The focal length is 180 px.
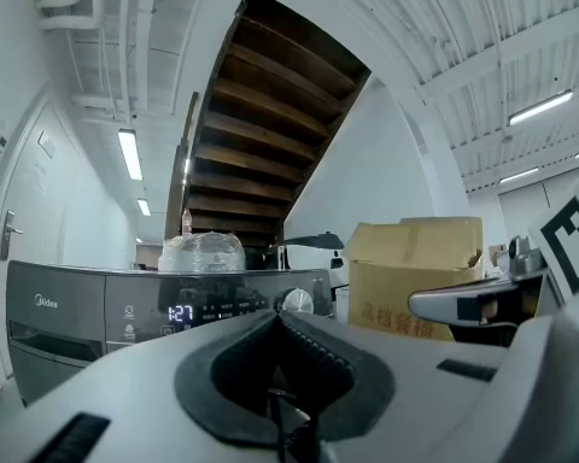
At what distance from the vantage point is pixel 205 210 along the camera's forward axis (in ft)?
5.927

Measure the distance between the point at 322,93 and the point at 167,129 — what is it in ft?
6.143

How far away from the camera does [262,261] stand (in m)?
1.968

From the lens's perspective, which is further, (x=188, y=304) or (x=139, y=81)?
(x=139, y=81)

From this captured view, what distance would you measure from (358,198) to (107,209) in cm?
374.4

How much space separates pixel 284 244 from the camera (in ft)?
4.947

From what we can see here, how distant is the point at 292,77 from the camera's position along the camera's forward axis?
119.1 cm

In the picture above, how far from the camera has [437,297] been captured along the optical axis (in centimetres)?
12.6

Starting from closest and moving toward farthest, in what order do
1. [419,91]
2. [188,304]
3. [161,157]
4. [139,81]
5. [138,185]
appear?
[188,304] < [139,81] < [419,91] < [161,157] < [138,185]

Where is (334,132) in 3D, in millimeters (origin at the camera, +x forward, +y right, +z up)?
(1648, 461, 982)

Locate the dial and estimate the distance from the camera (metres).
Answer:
[297,302], 0.292 metres

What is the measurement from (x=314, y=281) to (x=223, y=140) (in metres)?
1.519

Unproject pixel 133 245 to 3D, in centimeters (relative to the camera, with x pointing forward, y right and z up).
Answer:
(345.9, -368.9, -37.2)

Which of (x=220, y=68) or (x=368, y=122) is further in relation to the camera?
(x=368, y=122)

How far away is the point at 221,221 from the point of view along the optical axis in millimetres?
2049

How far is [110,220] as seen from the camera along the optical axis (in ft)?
7.770

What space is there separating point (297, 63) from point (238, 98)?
0.581m

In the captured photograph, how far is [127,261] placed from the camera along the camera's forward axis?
345.6cm
